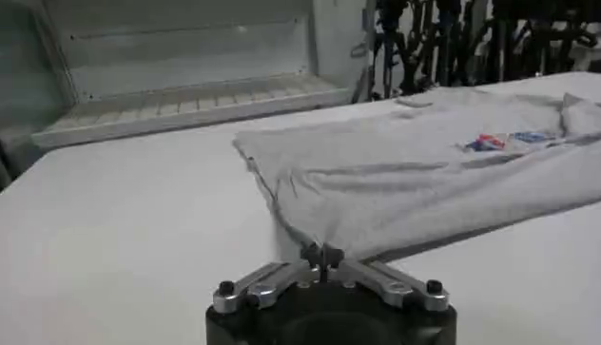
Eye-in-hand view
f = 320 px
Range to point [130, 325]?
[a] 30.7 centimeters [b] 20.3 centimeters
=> b
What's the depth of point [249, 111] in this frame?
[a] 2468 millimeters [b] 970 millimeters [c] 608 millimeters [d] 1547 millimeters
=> b
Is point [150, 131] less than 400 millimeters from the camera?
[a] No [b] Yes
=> a
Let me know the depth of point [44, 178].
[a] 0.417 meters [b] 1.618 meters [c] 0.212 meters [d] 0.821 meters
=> a
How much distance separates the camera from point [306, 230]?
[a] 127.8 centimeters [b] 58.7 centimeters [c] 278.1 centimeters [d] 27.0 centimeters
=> d
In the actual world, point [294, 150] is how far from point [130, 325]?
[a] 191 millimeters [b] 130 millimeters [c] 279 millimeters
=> c
